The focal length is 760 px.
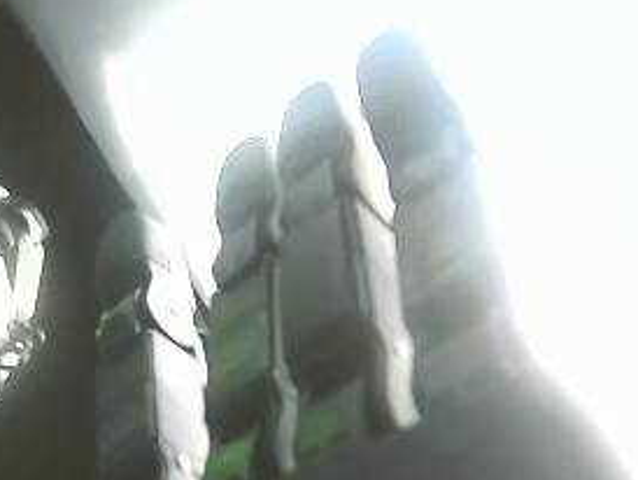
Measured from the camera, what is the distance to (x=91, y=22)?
0.612 metres

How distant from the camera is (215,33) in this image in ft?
1.880

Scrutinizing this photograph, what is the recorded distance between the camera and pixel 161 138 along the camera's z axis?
2.141ft

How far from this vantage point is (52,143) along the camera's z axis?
773 mm

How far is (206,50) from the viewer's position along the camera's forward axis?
1.911 feet

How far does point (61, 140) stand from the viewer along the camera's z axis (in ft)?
2.543
